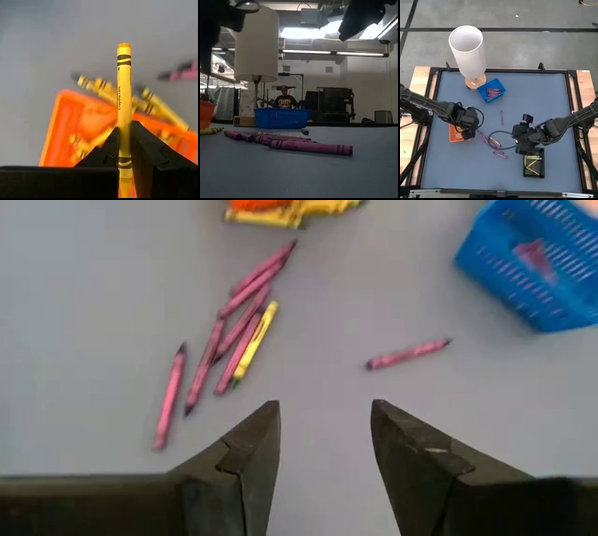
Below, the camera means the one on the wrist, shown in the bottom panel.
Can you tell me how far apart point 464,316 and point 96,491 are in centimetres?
34.9

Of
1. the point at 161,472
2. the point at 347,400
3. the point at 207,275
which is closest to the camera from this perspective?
the point at 161,472

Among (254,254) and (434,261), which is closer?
(254,254)

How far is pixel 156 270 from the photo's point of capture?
291 millimetres

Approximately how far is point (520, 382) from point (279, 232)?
28.8cm

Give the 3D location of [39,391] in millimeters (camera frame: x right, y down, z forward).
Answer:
(-212, 20, 248)

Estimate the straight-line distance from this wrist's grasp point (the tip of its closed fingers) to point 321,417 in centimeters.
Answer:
16.0

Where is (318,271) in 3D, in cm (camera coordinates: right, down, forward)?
(2.1, -9.8, 31.1)

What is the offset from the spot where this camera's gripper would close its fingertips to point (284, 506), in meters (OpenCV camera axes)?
(-0.021, 0.093, 0.133)

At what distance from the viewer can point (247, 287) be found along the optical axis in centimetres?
29.1

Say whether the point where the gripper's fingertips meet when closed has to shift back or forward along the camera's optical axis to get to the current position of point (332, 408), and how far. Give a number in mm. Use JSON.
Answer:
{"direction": "forward", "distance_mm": 161}

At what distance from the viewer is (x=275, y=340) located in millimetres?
283

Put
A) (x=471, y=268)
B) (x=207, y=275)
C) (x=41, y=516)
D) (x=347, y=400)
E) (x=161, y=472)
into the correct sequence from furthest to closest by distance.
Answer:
(x=471, y=268) → (x=207, y=275) → (x=347, y=400) → (x=161, y=472) → (x=41, y=516)

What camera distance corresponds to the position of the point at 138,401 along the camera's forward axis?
0.832ft

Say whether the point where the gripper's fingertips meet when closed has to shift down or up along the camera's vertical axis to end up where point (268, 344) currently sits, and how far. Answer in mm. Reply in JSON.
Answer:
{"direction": "up", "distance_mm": 39}

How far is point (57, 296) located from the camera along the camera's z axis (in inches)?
10.74

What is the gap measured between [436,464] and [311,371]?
8.38 inches

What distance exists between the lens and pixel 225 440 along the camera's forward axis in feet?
0.240

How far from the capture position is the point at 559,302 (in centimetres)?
27.8

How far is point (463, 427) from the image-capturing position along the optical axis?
10.94 inches

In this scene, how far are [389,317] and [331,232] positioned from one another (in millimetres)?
114

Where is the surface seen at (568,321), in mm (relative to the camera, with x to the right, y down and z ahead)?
(258, -43, 286)

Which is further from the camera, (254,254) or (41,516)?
(254,254)

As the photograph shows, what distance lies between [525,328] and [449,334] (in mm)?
89

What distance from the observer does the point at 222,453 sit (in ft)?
0.218

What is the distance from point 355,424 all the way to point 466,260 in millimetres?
216

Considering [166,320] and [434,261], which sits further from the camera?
[434,261]
